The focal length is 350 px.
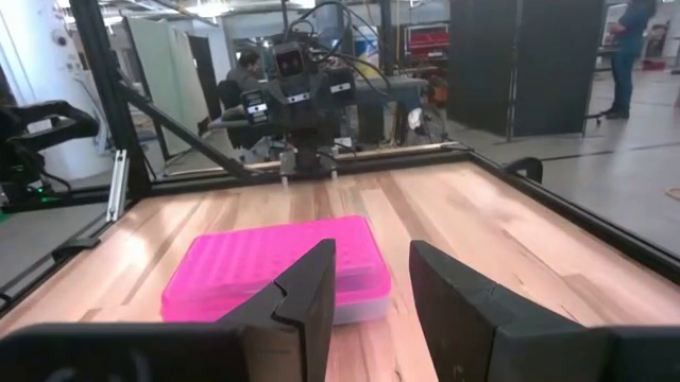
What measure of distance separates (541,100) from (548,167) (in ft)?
3.65

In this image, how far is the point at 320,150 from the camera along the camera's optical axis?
767mm

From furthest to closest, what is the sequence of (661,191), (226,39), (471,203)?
(226,39) > (661,191) > (471,203)

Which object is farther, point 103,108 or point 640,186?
point 640,186

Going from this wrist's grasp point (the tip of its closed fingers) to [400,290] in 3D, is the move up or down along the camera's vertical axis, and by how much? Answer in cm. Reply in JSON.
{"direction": "down", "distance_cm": 8.7}

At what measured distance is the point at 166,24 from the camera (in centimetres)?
446.8

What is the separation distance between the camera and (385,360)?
292 millimetres

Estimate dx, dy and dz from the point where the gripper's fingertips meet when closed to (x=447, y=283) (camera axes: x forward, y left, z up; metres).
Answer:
(-0.033, -0.013, -0.001)

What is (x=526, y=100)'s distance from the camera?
3930 millimetres

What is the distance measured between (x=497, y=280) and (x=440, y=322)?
33.7cm

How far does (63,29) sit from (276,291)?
479.4 centimetres

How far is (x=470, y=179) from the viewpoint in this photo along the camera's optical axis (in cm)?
67.1

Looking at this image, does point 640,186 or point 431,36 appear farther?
point 431,36

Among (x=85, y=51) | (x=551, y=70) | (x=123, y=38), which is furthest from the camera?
(x=123, y=38)

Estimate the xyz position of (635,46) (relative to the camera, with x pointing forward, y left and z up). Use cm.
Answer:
(388.3, -335.5, 168.8)

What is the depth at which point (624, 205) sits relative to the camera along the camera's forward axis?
2.41 m

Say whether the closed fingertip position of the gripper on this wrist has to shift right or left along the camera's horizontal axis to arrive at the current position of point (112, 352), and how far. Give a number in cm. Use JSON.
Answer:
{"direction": "left", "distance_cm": 3.4}

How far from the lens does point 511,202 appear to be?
22.10 inches

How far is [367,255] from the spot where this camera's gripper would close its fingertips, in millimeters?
225

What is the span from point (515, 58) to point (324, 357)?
4447mm

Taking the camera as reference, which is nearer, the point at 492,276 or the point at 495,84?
the point at 492,276

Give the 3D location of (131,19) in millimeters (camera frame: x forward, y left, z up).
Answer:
(4126, 2544, 2117)

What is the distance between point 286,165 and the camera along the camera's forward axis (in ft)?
2.51

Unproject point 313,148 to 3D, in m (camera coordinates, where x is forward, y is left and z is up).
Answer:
(0.746, 0.059, 0.100)

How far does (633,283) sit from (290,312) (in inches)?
16.97

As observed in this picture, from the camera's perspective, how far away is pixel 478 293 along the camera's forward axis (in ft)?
0.23

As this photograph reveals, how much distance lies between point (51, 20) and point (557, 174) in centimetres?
512.9
